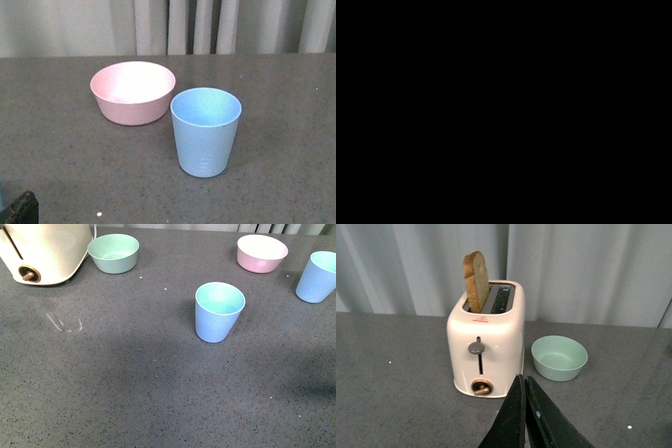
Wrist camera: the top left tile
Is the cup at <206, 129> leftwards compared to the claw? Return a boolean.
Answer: false
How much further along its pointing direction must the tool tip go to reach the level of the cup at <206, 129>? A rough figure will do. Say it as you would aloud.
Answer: twenty-five centimetres
